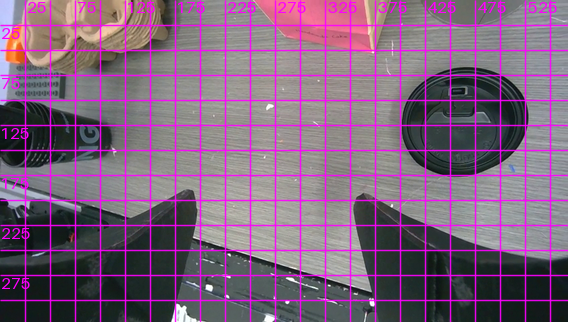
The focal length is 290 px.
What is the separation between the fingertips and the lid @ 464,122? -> 204 millimeters
